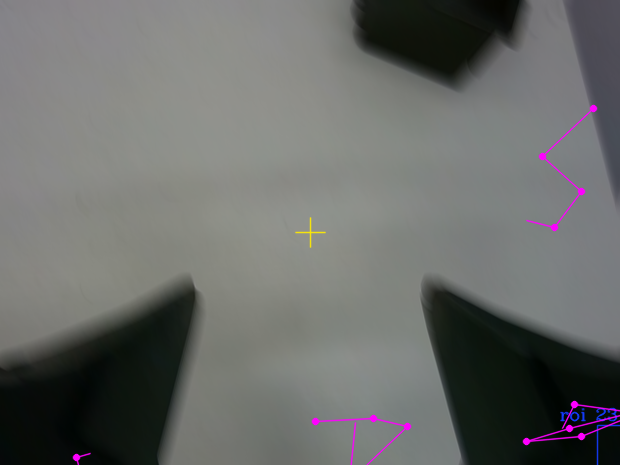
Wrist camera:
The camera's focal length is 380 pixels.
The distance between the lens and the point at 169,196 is 288 mm.
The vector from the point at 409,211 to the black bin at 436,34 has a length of 144 mm.
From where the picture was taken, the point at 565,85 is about 355 mm away.
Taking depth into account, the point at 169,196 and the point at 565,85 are 370 mm apart.
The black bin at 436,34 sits 304 mm from the camera.
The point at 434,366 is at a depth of 285 mm.
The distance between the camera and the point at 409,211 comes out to 309 mm.
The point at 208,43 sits 318 mm from the camera.
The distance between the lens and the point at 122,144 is 291 mm.
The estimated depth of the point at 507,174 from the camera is 327 mm.
